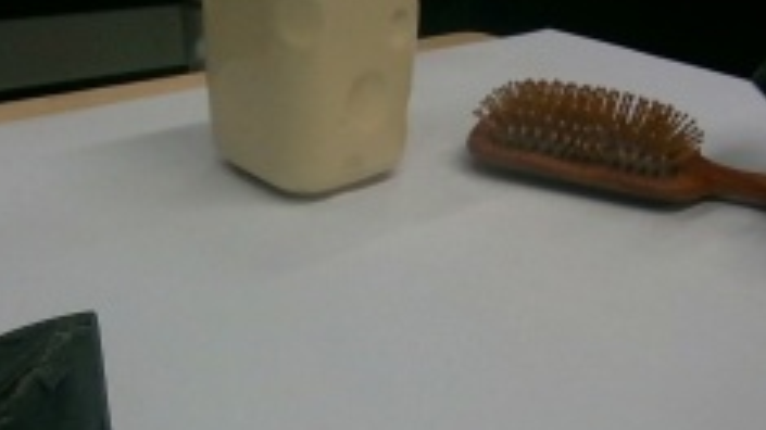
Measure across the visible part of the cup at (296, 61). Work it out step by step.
True size ≈ 10.0 cm
Endpoints: (206, 61), (412, 61)
Size in the image = 412 − 206 = 206 px
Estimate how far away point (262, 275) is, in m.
0.291
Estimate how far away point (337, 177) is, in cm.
35.0
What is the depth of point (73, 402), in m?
0.082
